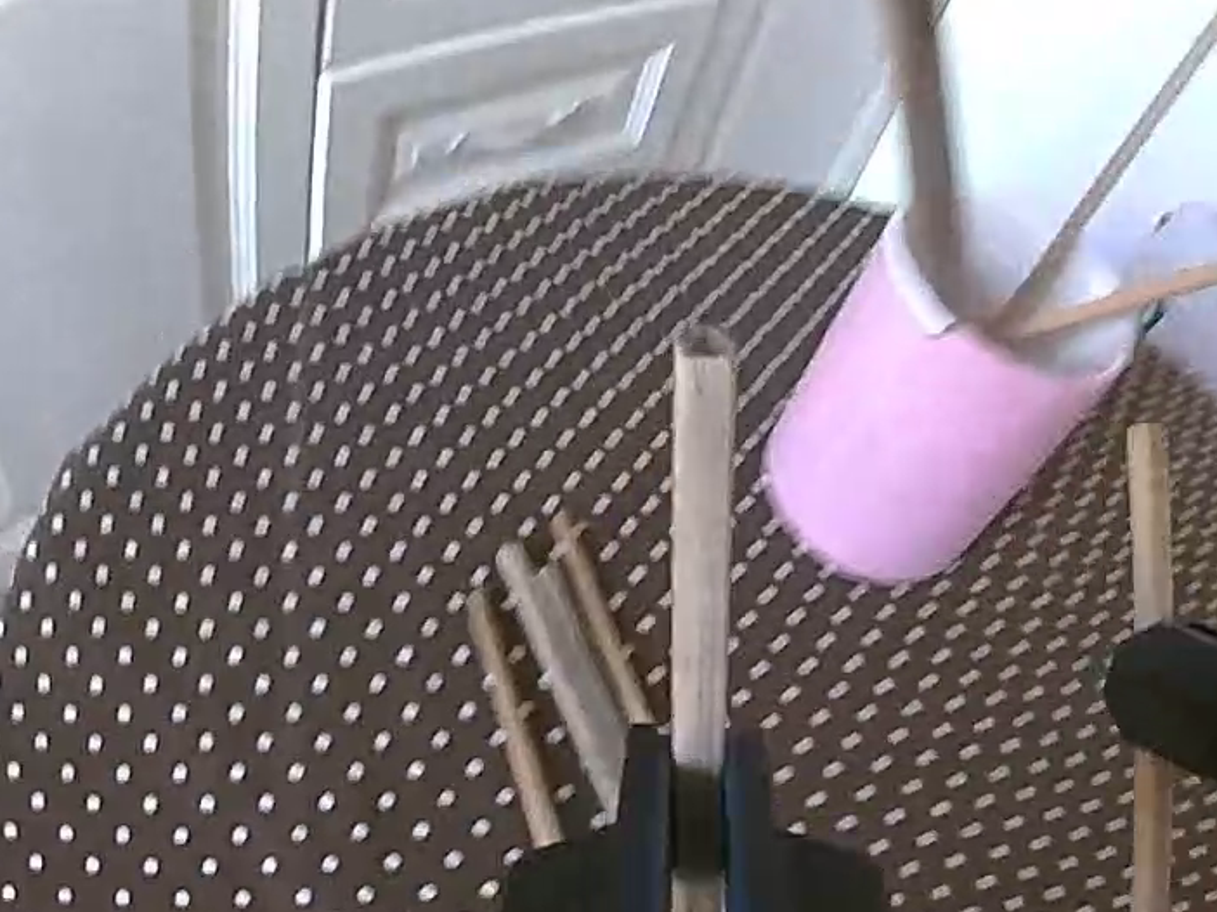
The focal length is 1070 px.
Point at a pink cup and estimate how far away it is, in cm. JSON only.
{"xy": [907, 437], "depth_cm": 30.3}
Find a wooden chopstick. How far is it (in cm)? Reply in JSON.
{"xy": [1041, 273], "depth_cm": 31.1}
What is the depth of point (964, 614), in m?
0.359
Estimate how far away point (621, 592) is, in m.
0.323
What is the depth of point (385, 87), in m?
0.735
